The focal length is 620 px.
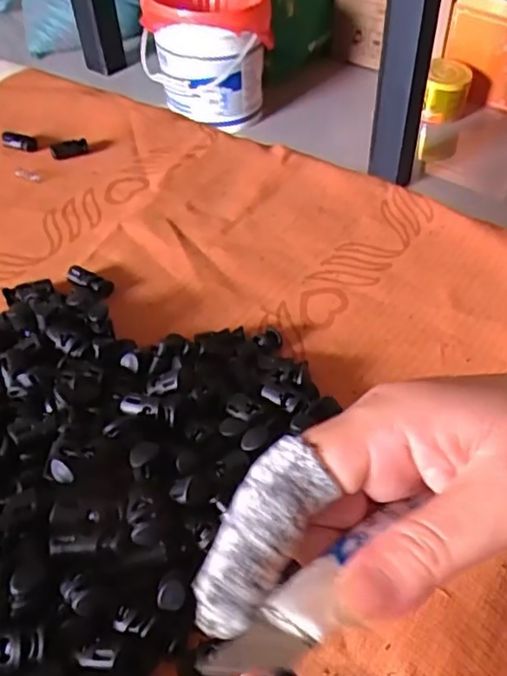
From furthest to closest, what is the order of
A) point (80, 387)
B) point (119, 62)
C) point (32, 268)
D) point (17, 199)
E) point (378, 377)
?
point (119, 62), point (17, 199), point (32, 268), point (378, 377), point (80, 387)

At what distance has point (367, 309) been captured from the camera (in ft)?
1.208

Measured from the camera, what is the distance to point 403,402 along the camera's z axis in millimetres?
175

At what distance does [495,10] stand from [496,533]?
1.679 meters

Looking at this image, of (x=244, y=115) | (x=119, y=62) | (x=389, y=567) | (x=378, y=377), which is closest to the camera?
(x=389, y=567)

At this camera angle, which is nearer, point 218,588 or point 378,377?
point 218,588

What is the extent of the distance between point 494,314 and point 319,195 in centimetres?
15.5

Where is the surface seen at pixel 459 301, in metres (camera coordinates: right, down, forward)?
(0.125, -0.022, 0.368)

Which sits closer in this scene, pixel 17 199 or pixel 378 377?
pixel 378 377

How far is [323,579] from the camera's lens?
16.3cm

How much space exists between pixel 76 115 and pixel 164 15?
2.990ft

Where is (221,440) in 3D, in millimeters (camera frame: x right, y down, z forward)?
(-14, 45, 275)

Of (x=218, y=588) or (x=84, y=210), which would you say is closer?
(x=218, y=588)

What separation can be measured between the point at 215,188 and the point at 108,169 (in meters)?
0.084

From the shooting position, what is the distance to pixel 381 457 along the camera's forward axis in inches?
6.74

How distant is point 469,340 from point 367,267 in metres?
0.083

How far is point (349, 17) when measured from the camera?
1.636 meters

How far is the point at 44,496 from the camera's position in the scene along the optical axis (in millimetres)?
247

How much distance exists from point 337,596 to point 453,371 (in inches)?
8.23

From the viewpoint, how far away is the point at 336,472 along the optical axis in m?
0.171

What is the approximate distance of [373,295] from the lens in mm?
377

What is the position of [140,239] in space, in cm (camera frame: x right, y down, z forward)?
(-7.1, -6.2, 41.6)

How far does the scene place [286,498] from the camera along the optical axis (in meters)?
0.167
